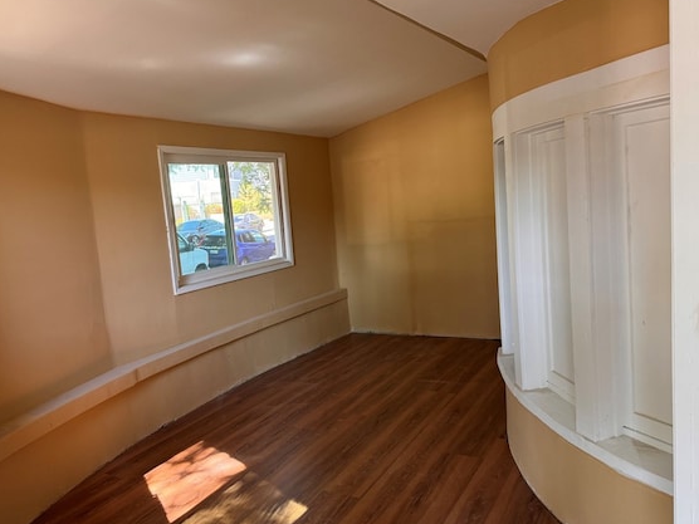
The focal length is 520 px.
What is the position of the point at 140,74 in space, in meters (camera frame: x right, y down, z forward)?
(-1.14, -1.02, 2.87)

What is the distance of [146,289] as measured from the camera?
366 cm

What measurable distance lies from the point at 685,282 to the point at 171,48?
2.44 metres

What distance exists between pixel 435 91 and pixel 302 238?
6.41 ft

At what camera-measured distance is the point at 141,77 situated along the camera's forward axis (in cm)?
291

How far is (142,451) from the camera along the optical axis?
3.31 m

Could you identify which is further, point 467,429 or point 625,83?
point 467,429

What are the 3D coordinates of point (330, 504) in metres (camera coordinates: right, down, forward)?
(-0.10, 1.19, 2.58)

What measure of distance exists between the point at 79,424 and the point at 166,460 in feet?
1.77

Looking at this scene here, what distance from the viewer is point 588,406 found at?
2052mm

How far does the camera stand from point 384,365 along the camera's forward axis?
4.74 metres

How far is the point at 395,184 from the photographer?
5526 millimetres

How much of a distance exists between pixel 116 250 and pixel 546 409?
275cm

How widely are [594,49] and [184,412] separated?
3.44 m

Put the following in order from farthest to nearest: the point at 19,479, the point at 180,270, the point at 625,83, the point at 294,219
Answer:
the point at 294,219 > the point at 180,270 > the point at 19,479 > the point at 625,83

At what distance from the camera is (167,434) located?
3558 millimetres

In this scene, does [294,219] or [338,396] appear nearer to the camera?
[338,396]

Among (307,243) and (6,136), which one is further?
(307,243)

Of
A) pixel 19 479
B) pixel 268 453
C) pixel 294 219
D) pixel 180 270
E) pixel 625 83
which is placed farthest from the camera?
pixel 294 219

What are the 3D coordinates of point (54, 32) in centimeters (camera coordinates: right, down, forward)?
(-122, -95, 219)

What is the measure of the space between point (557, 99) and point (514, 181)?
0.48m

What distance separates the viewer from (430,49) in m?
3.63

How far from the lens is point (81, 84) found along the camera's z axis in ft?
9.33
